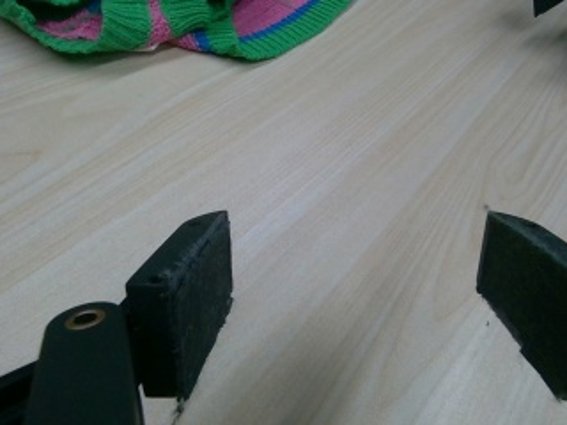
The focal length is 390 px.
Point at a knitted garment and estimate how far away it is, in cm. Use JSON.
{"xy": [250, 30], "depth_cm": 23.1}
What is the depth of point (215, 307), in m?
0.087
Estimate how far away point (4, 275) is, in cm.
12.9
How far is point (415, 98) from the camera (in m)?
0.229
